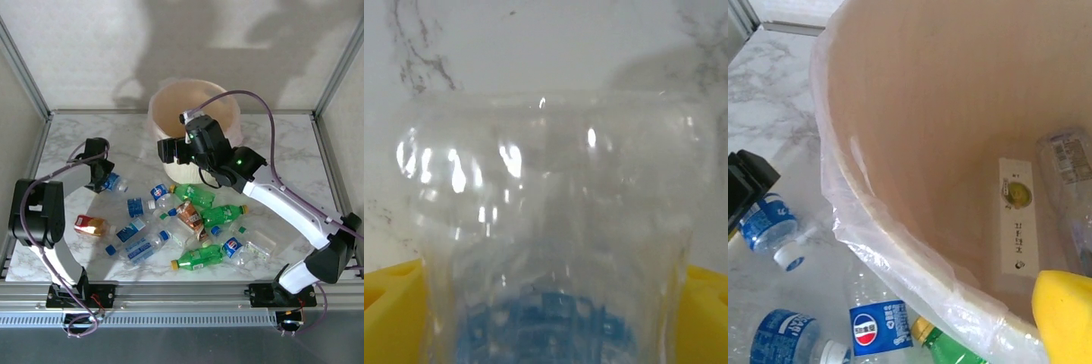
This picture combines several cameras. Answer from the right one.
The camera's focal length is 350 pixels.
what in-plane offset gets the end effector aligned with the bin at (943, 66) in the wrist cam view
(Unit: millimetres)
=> Right 55 millimeters, up 15 millimeters.
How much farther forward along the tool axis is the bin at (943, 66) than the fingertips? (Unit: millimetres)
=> Approximately 215 millimeters.
